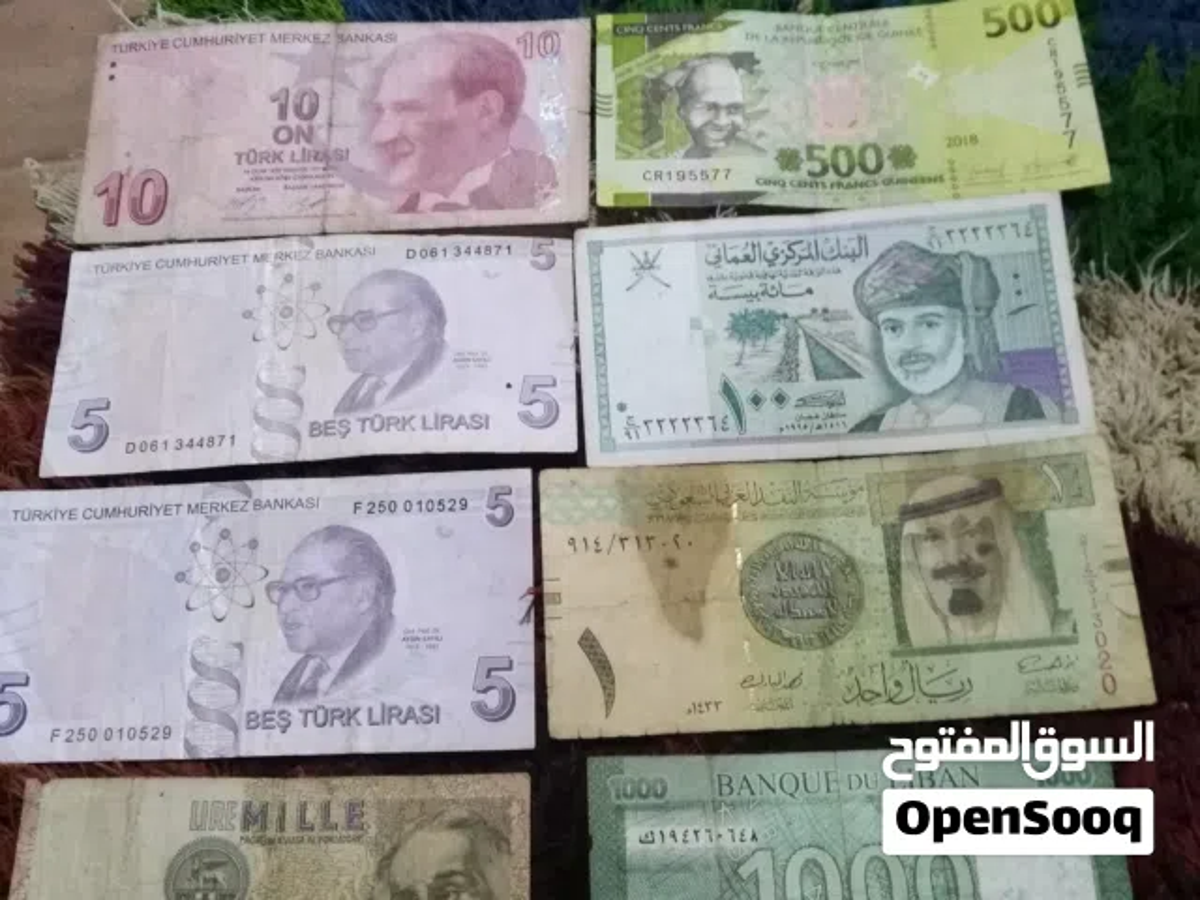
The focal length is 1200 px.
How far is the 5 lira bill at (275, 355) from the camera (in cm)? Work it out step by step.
Edges: (56, 362), (574, 338)
Actual size ≈ 12.9 cm
Size in pixels = √((574 − 56)² + (362 − 338)²) = 519 px
Distance from the camera = focal length × actual size / size in pixels = 1200 × 12.9 / 519 = 29.8 cm
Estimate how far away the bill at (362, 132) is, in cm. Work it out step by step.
Edges: (86, 135), (591, 128)
Actual size ≈ 13.5 cm
Size in pixels = √((591 − 86)² + (135 − 128)²) = 505 px
Distance from the camera = focal length × actual size / size in pixels = 1200 × 13.5 / 505 = 32.1 cm
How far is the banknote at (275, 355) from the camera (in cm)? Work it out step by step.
Edges: (56, 361), (574, 338)
Actual size ≈ 12.9 cm
Size in pixels = √((574 − 56)² + (361 − 338)²) = 519 px
Distance from the camera = focal length × actual size / size in pixels = 1200 × 12.9 / 519 = 29.8 cm
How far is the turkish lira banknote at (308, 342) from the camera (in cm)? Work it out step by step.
Edges: (56, 362), (574, 338)
Actual size ≈ 12.9 cm
Size in pixels = √((574 − 56)² + (362 − 338)²) = 519 px
Distance from the camera = focal length × actual size / size in pixels = 1200 × 12.9 / 519 = 29.8 cm
